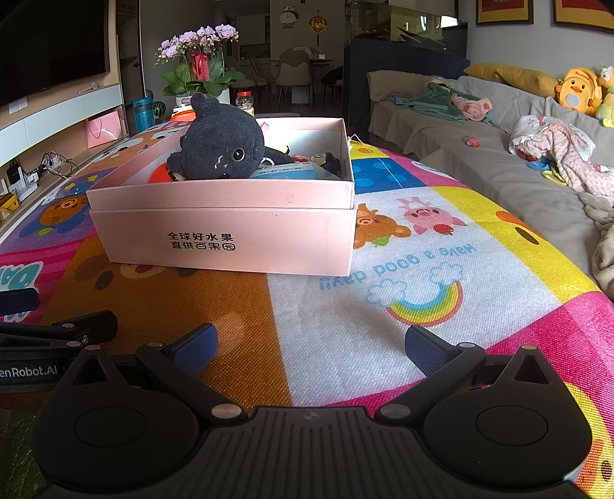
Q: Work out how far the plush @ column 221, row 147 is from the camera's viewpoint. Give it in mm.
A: ~189 mm
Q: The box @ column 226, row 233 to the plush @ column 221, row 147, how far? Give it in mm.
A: ~67 mm
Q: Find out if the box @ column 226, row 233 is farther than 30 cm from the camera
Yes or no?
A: No
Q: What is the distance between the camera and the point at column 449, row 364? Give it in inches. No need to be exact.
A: ~3 in
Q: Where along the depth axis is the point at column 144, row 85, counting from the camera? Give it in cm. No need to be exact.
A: ~215 cm
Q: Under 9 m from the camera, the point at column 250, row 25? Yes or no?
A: Yes
